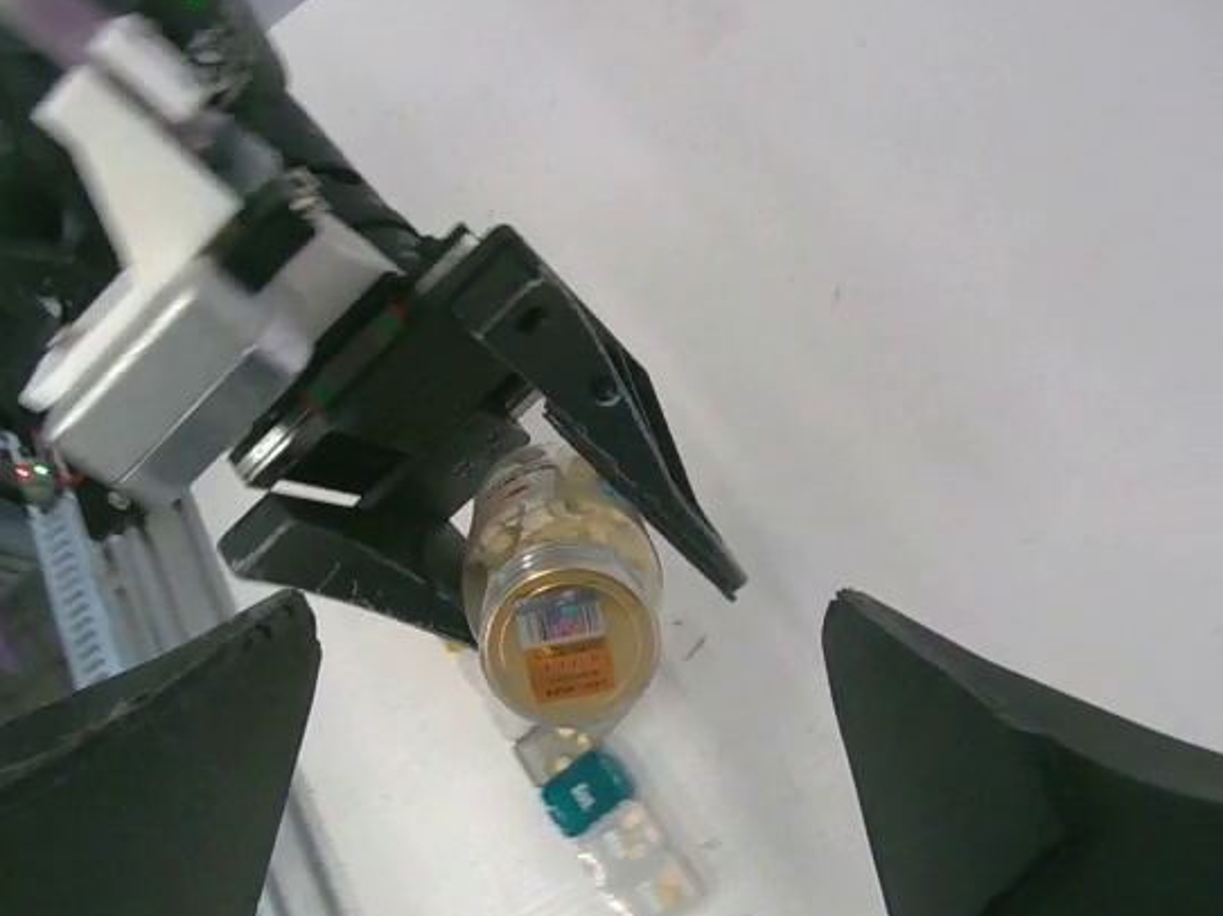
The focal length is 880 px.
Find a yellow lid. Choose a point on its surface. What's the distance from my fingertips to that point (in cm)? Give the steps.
Where the fingertips would meet: pixel (572, 609), depth ≈ 14.9 cm
Yellow lid: pixel (569, 639), depth ≈ 18.5 cm
Ahead = object depth - fingertip depth = 18.5 - 14.9 = 3.6 cm
Right of the fingertips ≈ -0.1 cm
Down from the fingertips ≈ 1.1 cm
Distance = sqrt(ahead^2 + right^2 + down^2) = sqrt(3.6^2 + (-0.1)^2 + 1.1^2) = 3.8 cm
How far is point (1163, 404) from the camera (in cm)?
43.4
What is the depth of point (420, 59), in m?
0.646
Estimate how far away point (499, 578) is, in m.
0.191
